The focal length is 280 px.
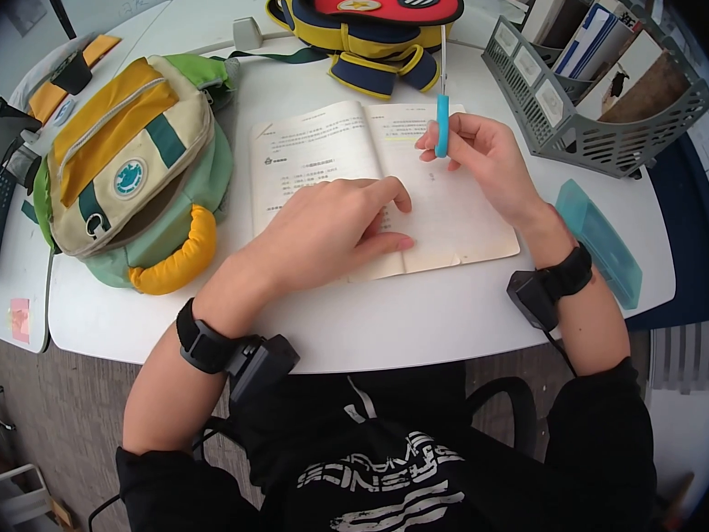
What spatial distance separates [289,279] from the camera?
0.192 meters

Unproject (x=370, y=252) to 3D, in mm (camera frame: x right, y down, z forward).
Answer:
(13, -11, 234)

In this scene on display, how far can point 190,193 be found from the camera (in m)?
0.216

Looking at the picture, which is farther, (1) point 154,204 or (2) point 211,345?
(1) point 154,204

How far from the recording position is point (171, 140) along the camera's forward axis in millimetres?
209

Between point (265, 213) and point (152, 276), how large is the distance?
0.128 metres

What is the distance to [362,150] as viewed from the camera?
278 millimetres

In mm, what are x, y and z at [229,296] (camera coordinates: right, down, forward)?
(-88, 22, 184)

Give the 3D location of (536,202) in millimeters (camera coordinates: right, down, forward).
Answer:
(164, -58, 208)

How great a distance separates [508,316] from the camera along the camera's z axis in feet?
0.832

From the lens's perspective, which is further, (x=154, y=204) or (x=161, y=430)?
(x=154, y=204)

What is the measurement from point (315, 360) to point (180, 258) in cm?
15.4

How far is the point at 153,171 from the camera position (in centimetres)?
20.7

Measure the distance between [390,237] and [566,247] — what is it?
171 millimetres

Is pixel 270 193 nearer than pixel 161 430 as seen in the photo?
No

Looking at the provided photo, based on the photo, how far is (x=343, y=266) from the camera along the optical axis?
210 mm

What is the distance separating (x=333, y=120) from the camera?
0.948ft

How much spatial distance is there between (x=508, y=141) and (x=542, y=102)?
176mm

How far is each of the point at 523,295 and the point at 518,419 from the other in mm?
280

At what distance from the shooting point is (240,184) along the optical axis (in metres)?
0.277

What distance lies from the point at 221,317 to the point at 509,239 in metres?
0.282
